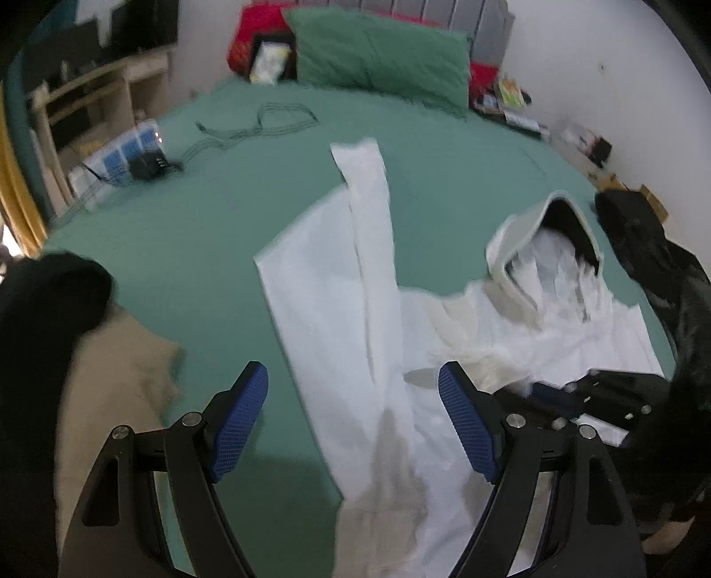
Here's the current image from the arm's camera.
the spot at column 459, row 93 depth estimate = 0.728m
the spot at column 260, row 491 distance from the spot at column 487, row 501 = 0.155m
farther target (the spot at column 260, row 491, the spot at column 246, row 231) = the spot at column 246, row 231
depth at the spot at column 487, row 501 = 0.133m
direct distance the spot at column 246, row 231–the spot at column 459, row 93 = 0.925m
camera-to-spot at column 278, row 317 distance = 0.204m
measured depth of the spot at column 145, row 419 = 0.121m
